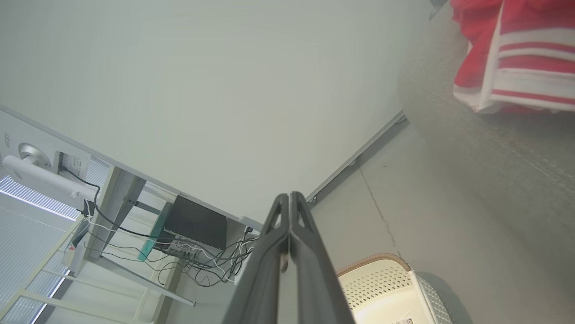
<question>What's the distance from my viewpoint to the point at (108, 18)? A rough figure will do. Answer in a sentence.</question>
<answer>The point at (108, 18) has a depth from the camera of 52 cm.</answer>
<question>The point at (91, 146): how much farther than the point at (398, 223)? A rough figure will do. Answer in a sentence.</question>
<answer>The depth offset of the point at (91, 146) relative to the point at (398, 223) is 11 cm.</answer>
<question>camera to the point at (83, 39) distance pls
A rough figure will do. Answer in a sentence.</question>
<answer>The distance from the camera to the point at (83, 39) is 54 cm.</answer>
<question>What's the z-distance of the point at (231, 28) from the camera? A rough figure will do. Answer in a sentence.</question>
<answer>The camera is separated from the point at (231, 28) by 56 cm.</answer>
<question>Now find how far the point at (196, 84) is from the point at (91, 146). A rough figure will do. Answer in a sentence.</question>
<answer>From the point at (91, 146) to the point at (196, 84) it is 43 cm.</answer>
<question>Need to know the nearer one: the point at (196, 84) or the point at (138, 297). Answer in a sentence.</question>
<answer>The nearer to the camera, of the point at (196, 84) and the point at (138, 297), is the point at (196, 84).</answer>
